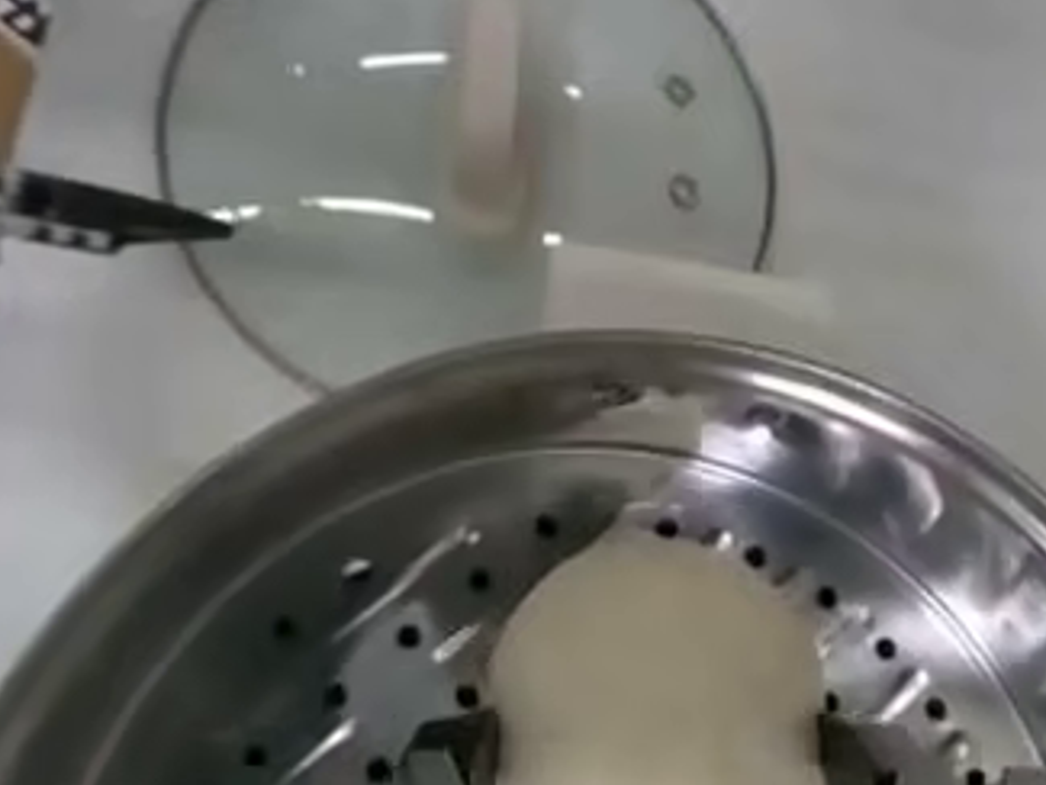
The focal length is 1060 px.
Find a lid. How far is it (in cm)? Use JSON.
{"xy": [474, 98], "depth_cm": 41.1}
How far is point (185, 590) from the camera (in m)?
0.249
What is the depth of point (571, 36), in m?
0.508
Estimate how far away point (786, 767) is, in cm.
23.3
